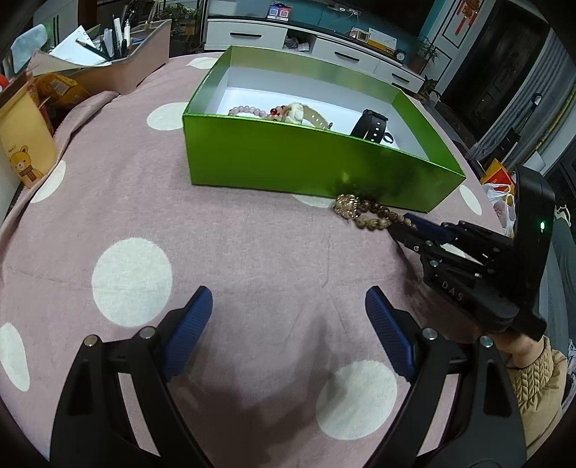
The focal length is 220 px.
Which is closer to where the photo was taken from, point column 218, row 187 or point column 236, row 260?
The closer one is point column 236, row 260.
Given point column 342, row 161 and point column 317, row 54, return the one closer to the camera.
Point column 342, row 161, it seems.
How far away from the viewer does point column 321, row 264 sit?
6.9 inches.
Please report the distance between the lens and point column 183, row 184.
Somewhere near 7.1 inches.
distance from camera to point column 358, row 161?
6.6 inches or so.
